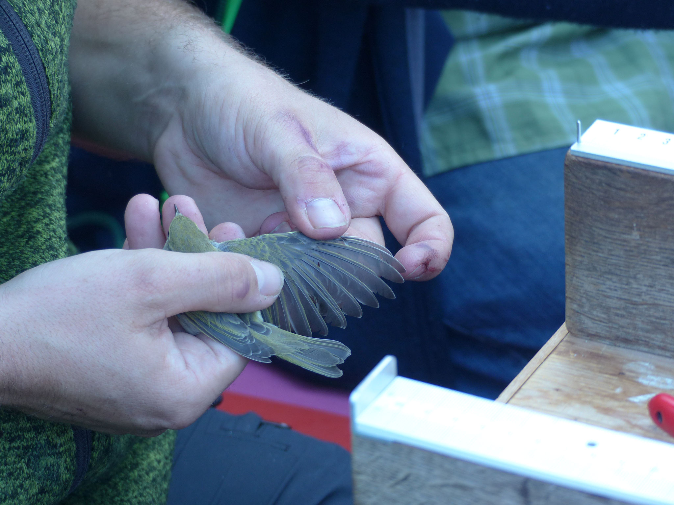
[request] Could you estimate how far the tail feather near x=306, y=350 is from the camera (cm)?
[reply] 45.0
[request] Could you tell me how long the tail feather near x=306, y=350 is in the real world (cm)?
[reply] 4.7
